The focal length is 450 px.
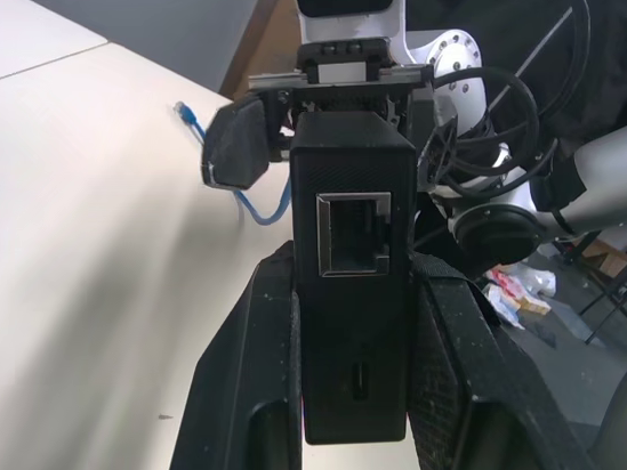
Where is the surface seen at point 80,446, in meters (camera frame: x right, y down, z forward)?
(-0.091, 0.083, 0.175)

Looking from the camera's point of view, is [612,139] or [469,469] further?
[612,139]

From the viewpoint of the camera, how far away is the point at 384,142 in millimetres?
79

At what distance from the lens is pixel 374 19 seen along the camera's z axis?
182 millimetres

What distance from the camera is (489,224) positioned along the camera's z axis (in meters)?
0.350

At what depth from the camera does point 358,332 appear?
80 mm

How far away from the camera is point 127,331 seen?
0.749ft

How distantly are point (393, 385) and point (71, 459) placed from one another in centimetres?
14.9

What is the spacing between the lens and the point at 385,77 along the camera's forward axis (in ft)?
0.572

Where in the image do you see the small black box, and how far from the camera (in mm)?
(351, 290), 79 mm

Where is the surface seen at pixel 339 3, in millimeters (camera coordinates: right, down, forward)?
(10, -92, 175)

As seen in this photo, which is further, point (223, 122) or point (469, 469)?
point (223, 122)

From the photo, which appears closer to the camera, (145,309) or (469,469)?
(469,469)

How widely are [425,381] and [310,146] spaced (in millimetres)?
43

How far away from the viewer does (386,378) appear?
8.2cm

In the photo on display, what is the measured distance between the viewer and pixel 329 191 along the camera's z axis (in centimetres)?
7.6

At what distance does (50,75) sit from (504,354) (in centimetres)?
48.0
